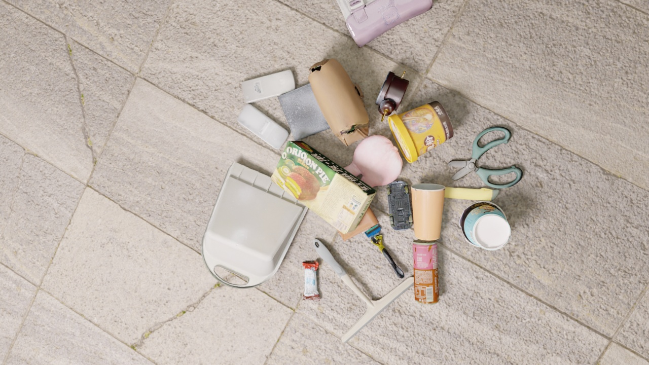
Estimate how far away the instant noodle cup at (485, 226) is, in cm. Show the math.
Opposite edges: (460, 226), (510, 226)
Actual size across the line of sight ~ 11.1 cm
Size in the image = 510 - 460 = 50 px
Focal length ~ 470 px
Distance from the camera = focal length * actual size / size in the image = 470 * 11.1 / 50 = 104.3 cm
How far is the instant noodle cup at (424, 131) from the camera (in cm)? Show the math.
Opposite edges: (395, 141), (448, 117)
Actual size across the line of sight ~ 13.3 cm
Size in the image = sqrt((448 - 395)**2 + (141 - 117)**2) = 58 px
Distance from the camera = focal length * actual size / size in the image = 470 * 13.3 / 58 = 107.8 cm
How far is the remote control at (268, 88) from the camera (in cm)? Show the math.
Opposite edges: (242, 93), (294, 79)
Actual size across the line of sight ~ 13.4 cm
Size in the image = sqrt((294 - 242)**2 + (93 - 79)**2) = 54 px
Distance from the camera = focal length * actual size / size in the image = 470 * 13.4 / 54 = 116.6 cm
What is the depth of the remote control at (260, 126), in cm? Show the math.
Opposite edges: (240, 111), (285, 142)
Actual size across the line of sight ~ 13.6 cm
Size in the image = sqrt((285 - 240)**2 + (142 - 111)**2) = 55 px
Distance from the camera = focal length * actual size / size in the image = 470 * 13.6 / 55 = 116.2 cm
